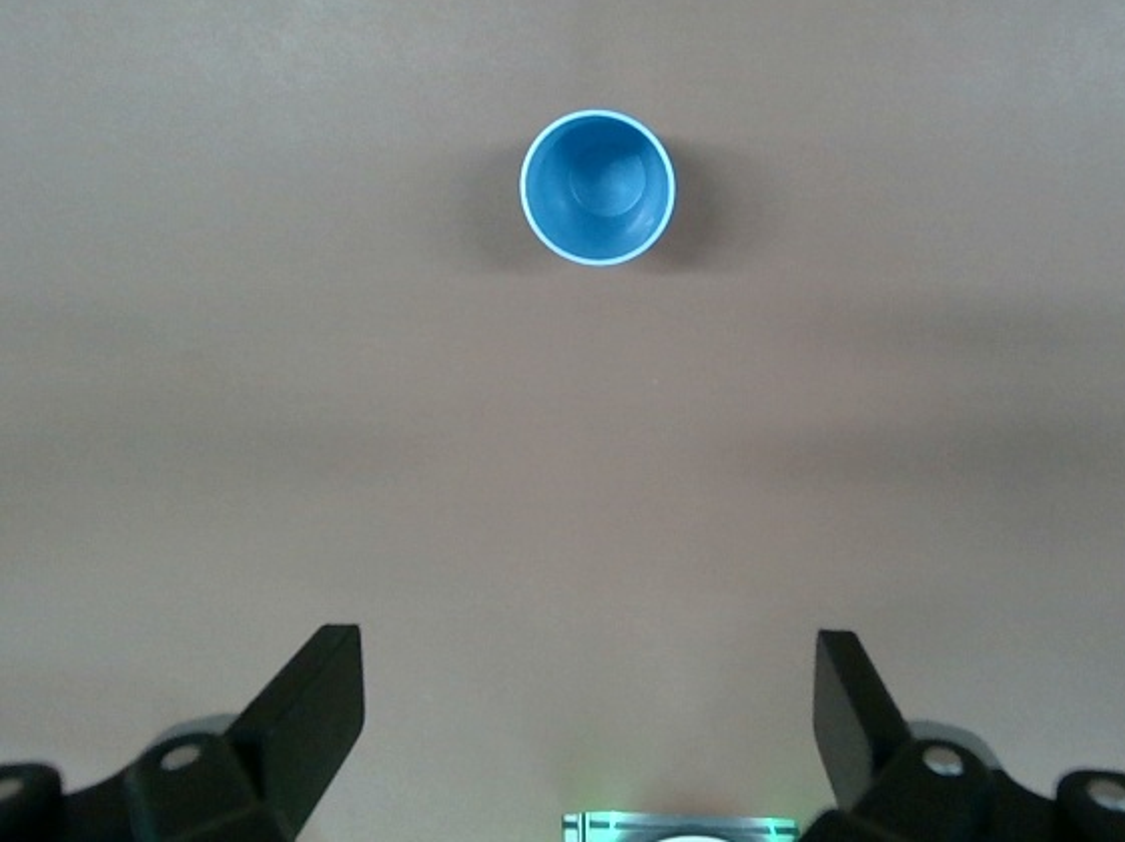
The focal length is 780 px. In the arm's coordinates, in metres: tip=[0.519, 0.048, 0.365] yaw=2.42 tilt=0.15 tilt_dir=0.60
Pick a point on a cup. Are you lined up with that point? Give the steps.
Cup: at (598, 185)
Going straight down, the gripper lands at: (645, 311)
Error right in the picture ≈ -0.029 m
Error up in the picture ≈ 0.083 m
Picture right, in the arm's axes = (cos(yaw), sin(yaw)) = (cos(2.42), sin(2.42)) = (-0.751, 0.661)
Picture up, in the arm's axes = (-sin(yaw), cos(yaw)) = (-0.661, -0.751)
Move = error right * picture right + error up * picture up = -0.029 * (-0.751, 0.661) + 0.083 * (-0.661, -0.751) = (-0.033, -0.082) m
Goal = tip + move = (0.519, 0.048) + (-0.033, -0.082) = (0.486, -0.034) m
Length of the move = sqrt((-0.033)^2 + (-0.082)^2) = 0.088 m
Lined up (within 0.02 m)? 0.088 >= 0.02, so no
